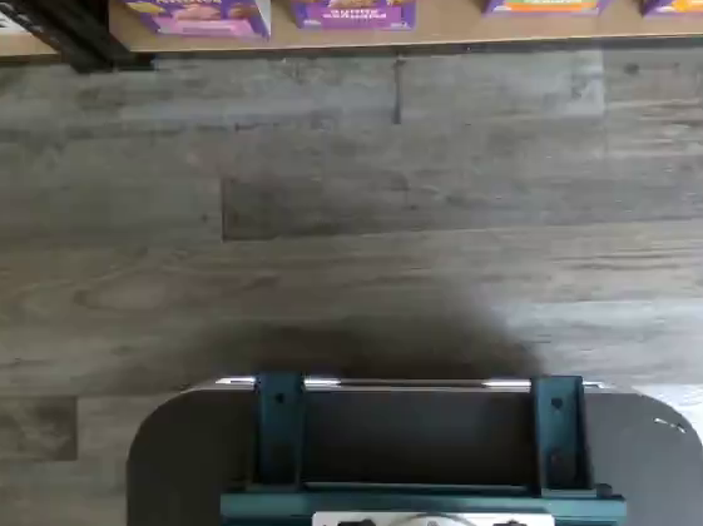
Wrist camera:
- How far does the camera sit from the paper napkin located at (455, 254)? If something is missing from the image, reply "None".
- None
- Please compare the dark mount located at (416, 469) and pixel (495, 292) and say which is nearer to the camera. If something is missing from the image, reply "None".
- The dark mount located at (416, 469)
